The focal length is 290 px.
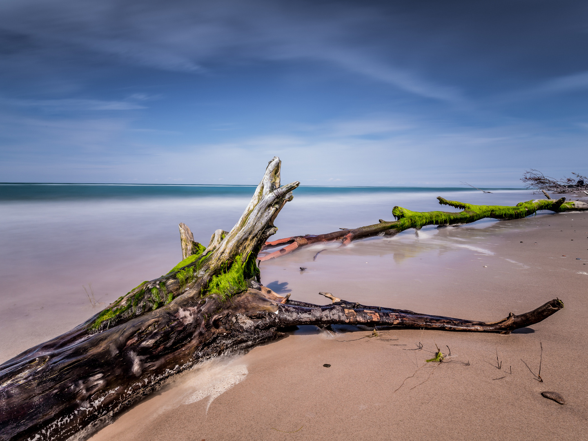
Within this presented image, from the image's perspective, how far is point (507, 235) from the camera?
9101mm

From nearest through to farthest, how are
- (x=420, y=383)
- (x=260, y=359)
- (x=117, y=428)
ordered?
(x=117, y=428)
(x=420, y=383)
(x=260, y=359)

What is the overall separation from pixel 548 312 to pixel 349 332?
185 centimetres

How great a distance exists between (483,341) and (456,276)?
244 centimetres

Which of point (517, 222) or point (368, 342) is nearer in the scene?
point (368, 342)

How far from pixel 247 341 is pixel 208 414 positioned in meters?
0.87

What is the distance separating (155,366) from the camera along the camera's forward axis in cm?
220

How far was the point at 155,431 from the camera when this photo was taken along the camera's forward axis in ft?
6.08

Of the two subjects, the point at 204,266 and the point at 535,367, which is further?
the point at 204,266

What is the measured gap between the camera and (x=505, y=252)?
22.4 feet

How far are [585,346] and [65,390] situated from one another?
4170mm

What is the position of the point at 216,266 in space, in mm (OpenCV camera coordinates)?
(-895, 533, 3275)

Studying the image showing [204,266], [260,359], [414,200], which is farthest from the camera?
[414,200]

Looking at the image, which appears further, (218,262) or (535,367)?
(218,262)

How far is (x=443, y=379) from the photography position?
2268 mm

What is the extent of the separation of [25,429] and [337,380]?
2.00 meters

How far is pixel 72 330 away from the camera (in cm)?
255

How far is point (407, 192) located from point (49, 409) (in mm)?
72573

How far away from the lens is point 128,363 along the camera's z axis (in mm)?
2061

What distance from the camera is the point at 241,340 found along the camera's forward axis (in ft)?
9.23

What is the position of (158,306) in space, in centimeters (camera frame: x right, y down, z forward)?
(-138, 87, 289)

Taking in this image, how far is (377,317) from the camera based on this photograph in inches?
118

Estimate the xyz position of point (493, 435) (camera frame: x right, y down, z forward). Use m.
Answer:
(1.17, 1.27, 1.75)
